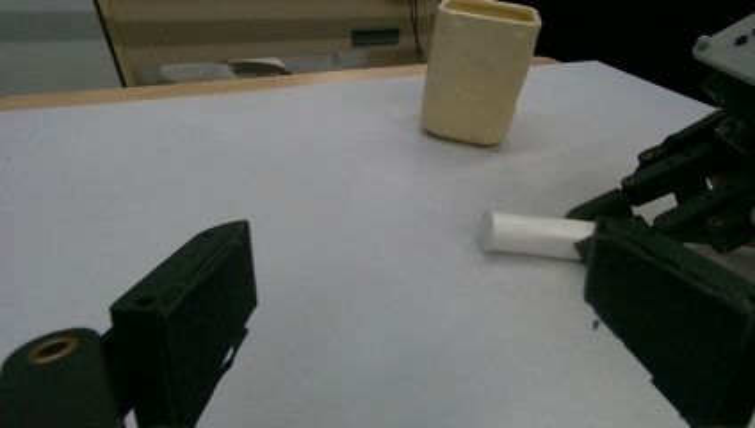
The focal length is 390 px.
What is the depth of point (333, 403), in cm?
16.5
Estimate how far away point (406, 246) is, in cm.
24.6
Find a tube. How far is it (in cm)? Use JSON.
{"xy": [535, 234], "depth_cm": 23.8}
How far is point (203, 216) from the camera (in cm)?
25.3
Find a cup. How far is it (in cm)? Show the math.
Position in the image: (481, 72)
Edges: (427, 62), (523, 79)
Size in pixels = √((523 − 427)² + (79 − 62)²) = 97 px
True size ≈ 8.1 cm
Depth = focal length × true size / size in pixels = 390 × 8.1 / 97 = 32.6 cm
